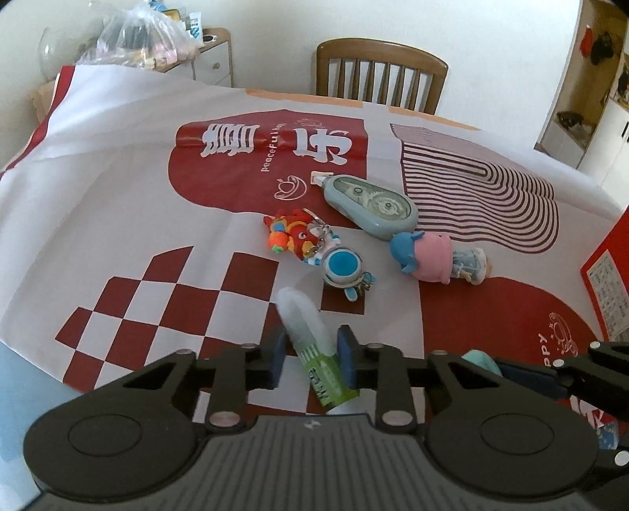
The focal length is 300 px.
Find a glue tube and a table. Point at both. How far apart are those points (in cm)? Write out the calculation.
Glue tube: at (311, 338), depth ~ 14.1 cm
Table: at (118, 165), depth ~ 27.4 cm
Offset in the image plane ~ 26.9 cm
Depth offset = 27.4 - 14.1 = 13.3 cm
Total distance = sqrt(offset in the image plane**2 + depth offset**2) = sqrt(26.9**2 + 13.3**2) = 30.0 cm
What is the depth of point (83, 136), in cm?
33.2
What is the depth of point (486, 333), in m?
0.167
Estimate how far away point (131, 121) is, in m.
0.344
